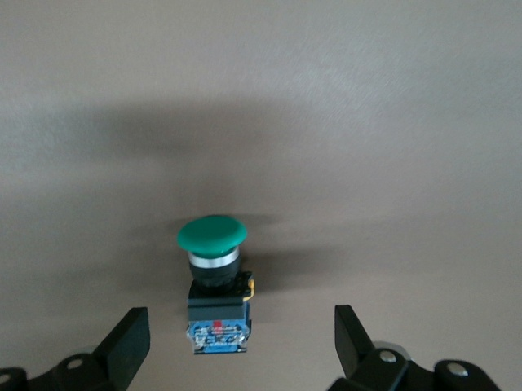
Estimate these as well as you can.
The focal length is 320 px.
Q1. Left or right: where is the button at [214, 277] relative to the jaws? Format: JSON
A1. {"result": "left"}

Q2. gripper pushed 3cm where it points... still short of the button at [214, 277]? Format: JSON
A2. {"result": false}

